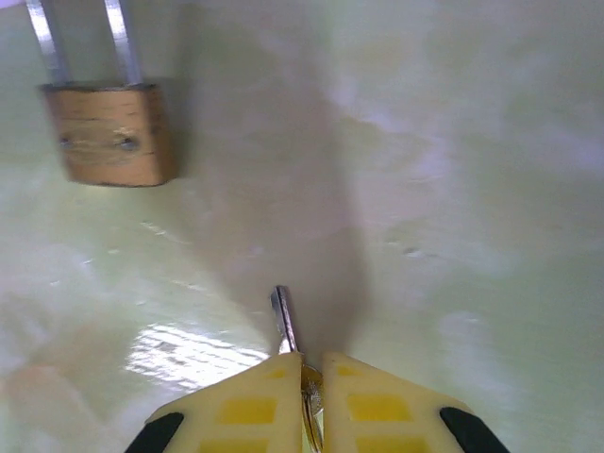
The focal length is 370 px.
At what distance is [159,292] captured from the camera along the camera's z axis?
107mm

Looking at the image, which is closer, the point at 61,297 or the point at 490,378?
the point at 490,378

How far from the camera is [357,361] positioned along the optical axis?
0.276 ft

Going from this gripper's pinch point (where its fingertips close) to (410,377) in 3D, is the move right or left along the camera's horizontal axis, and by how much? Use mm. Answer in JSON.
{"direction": "right", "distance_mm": 25}

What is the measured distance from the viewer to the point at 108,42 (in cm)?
11.4

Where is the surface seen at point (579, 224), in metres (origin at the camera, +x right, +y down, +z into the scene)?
(0.066, -0.001, 0.086)

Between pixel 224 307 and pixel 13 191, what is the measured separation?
8.1 centimetres

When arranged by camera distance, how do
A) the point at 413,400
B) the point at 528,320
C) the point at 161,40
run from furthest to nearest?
the point at 161,40, the point at 528,320, the point at 413,400

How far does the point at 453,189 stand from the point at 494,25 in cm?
4.3

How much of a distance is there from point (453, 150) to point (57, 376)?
133 mm

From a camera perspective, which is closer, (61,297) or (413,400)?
(413,400)

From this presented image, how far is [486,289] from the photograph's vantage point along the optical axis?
9.0cm

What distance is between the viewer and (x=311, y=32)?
10.1cm

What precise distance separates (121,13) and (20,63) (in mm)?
39

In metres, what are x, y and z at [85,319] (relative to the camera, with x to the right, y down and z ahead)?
(-0.067, 0.028, 0.111)

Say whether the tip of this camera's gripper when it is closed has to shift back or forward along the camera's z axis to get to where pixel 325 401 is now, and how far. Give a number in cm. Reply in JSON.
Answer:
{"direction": "back", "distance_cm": 2.5}

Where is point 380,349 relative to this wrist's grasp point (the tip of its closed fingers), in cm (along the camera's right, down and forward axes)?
(1.8, -0.5, 0.1)

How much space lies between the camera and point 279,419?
6.2 cm

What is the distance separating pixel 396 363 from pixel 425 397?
2.6 cm

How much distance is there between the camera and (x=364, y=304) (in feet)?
0.313

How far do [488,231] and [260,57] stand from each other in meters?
0.077

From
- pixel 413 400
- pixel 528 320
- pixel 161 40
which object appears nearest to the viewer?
pixel 413 400

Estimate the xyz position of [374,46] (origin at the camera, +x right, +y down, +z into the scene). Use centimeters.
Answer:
(1.9, -4.8, 9.8)

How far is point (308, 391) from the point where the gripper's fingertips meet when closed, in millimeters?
6

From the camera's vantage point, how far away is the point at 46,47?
4.65 inches

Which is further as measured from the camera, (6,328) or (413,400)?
(6,328)

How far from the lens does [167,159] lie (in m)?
0.100
